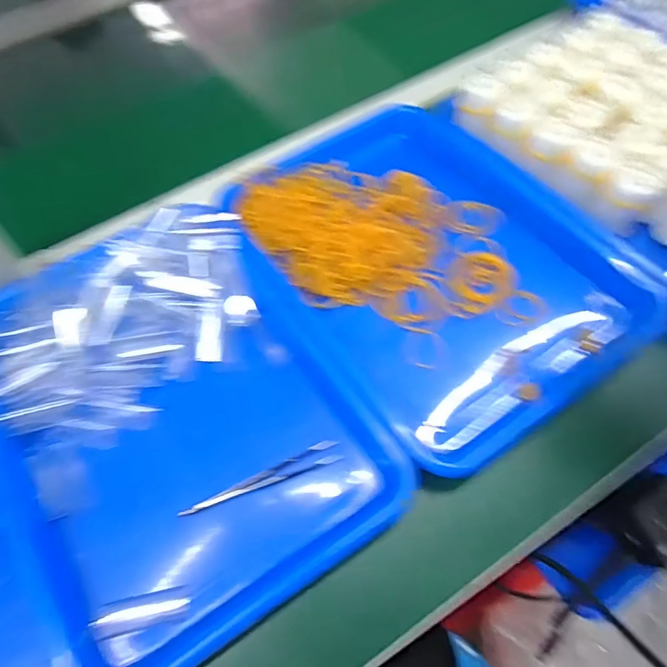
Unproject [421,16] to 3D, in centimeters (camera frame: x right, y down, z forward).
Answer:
(36.8, -142.5, 222.4)

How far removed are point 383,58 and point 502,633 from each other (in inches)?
95.01

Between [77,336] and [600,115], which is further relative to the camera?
[600,115]

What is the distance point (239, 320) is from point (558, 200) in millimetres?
302

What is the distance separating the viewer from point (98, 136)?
1.040m

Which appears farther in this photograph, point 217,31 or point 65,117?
point 217,31

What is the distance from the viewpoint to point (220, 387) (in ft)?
1.220

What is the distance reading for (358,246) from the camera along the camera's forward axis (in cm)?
41.5

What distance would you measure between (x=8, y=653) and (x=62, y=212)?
36.92 inches

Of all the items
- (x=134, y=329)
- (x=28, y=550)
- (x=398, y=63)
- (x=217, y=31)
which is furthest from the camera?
(x=398, y=63)

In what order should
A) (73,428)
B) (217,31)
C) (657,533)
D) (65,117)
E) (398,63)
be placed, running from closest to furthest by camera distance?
(73,428) → (657,533) → (65,117) → (217,31) → (398,63)

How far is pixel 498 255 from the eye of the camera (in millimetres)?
445

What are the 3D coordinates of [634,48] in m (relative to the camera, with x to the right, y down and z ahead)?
(0.283, -0.274, 0.505)

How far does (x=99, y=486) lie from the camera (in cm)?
32.5

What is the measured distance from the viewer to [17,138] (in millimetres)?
904

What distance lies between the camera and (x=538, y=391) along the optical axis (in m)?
0.376

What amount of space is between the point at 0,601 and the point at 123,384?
0.536ft

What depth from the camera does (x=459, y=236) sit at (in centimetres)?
45.2

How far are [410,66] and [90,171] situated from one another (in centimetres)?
186.8

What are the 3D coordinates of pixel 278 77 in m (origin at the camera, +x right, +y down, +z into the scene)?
(-0.293, -1.260, 2.332)

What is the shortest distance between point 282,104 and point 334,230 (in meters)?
2.282

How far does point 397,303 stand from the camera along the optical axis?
41.1 centimetres

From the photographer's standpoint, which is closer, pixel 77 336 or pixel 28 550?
pixel 28 550
